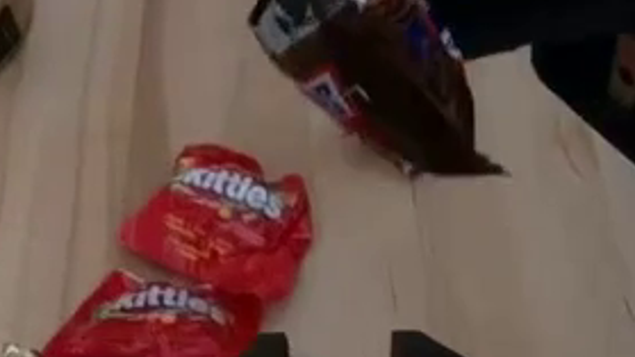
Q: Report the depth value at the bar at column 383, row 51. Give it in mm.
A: 106 mm
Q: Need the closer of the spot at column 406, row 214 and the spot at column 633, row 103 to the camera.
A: The spot at column 633, row 103
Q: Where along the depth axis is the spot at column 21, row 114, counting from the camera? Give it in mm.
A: 383 mm
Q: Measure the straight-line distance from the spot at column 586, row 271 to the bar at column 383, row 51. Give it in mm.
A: 262 mm
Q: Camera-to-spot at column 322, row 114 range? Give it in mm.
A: 386 mm
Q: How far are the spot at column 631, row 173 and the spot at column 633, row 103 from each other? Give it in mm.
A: 189 mm
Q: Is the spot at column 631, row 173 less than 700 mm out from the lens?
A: Yes
